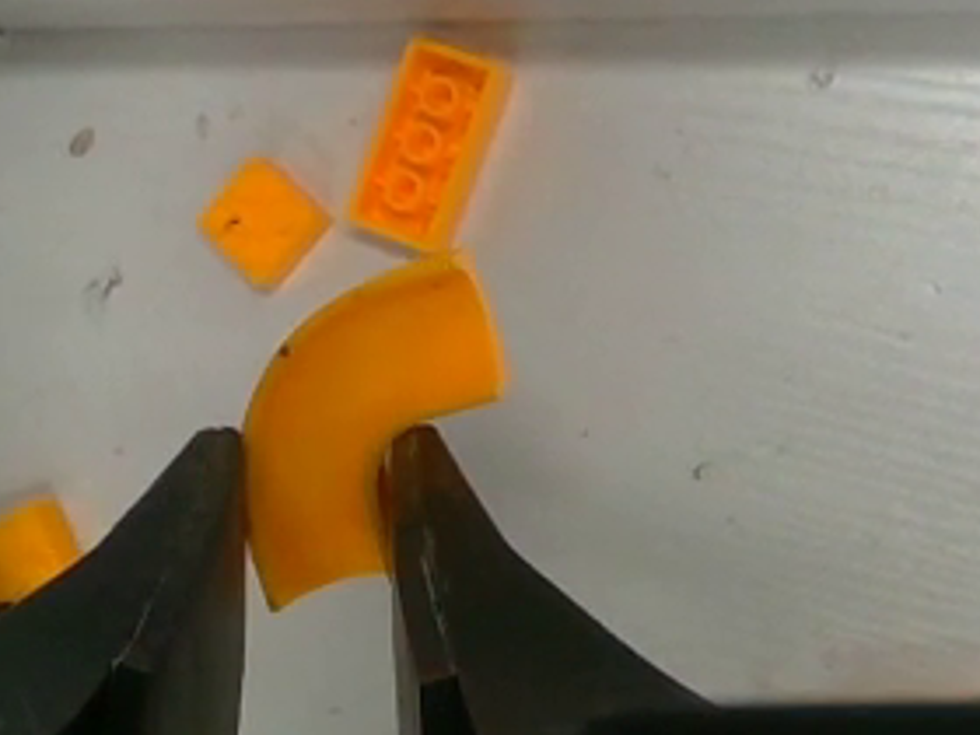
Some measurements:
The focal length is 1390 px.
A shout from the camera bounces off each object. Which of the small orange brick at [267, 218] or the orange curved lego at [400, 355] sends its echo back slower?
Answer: The small orange brick
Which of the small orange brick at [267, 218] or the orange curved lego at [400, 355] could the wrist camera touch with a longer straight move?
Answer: The small orange brick
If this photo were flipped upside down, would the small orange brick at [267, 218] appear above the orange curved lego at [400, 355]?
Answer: No
